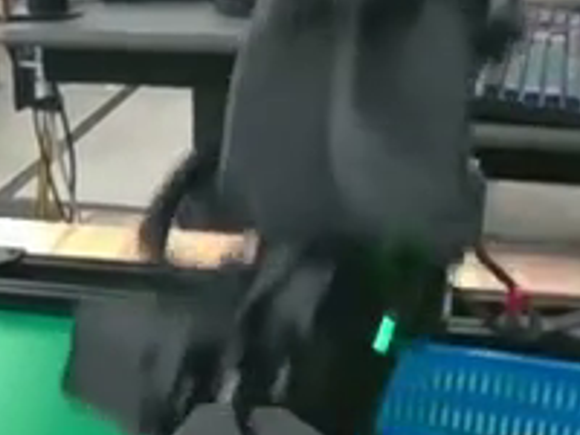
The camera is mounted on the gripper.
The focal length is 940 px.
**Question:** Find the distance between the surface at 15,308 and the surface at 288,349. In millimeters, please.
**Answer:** 501 mm

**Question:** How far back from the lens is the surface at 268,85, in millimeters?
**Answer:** 251 mm

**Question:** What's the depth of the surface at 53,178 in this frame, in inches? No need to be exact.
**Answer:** 49 in

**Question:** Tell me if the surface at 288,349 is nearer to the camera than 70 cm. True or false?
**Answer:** true

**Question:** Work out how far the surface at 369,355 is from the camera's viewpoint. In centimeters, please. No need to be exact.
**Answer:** 30 cm

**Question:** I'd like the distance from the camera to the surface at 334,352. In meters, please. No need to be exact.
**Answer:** 0.29 m

